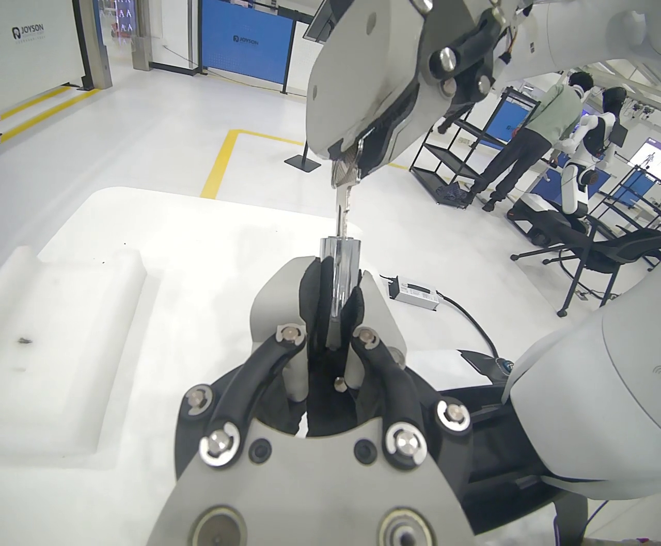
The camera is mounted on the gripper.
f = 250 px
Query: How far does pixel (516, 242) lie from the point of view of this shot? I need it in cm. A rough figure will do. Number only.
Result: 240
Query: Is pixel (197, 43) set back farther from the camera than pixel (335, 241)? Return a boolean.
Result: True
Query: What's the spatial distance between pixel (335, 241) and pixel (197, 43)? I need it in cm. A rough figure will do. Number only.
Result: 542
